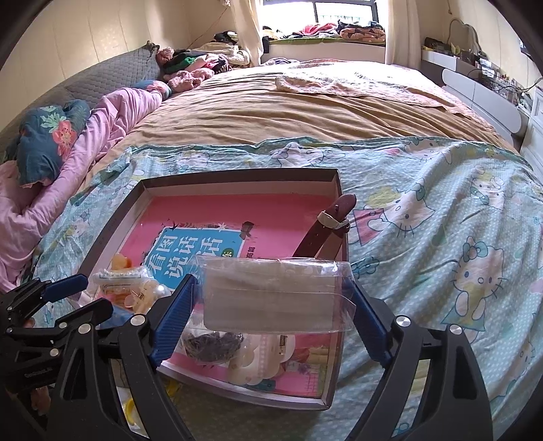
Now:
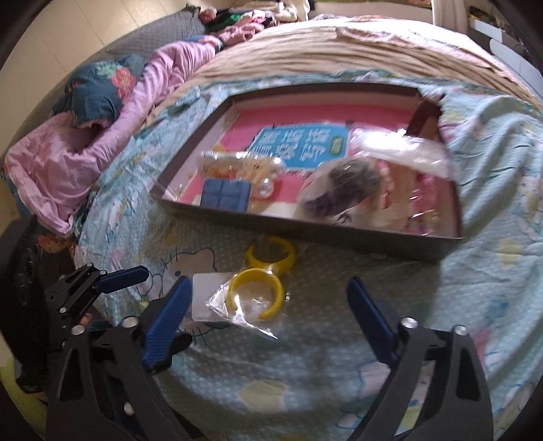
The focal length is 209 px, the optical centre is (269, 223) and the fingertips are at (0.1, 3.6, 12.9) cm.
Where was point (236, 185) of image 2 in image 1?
[121, 319]
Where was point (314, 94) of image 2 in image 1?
[220, 183]
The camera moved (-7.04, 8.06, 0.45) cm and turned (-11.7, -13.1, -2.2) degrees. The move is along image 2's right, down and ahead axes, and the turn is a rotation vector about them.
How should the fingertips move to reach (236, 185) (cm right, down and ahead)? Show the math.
Match in image 1: (121, 319)
Lens distortion: too large to triangulate
Estimated depth ≈ 17.2 cm
Right of the camera = (x - centre x) · depth / focal length = (236 - 269) · 17.2 / 209 = -2.7 cm
Down from the camera = (y - centre y) · depth / focal length = (185 - 223) · 17.2 / 209 = -3.1 cm
Offset = (right, down, depth) - fingertips = (-2.7, -3.1, 17.2) - (0.1, 3.6, 12.9) = (-2.8, -6.7, 4.3) cm
Between the fingers? no
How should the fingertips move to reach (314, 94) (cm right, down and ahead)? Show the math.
Match in image 1: (220, 183)
Lens distortion: too large to triangulate
Estimated depth ≈ 25.8 cm
Right of the camera ≈ 6.6 cm
Down from the camera ≈ -18.9 cm
Offset = (right, down, depth) - fingertips = (6.6, -18.9, 25.8) - (0.1, 3.6, 12.9) = (6.5, -22.5, 12.9) cm
Between the fingers? no
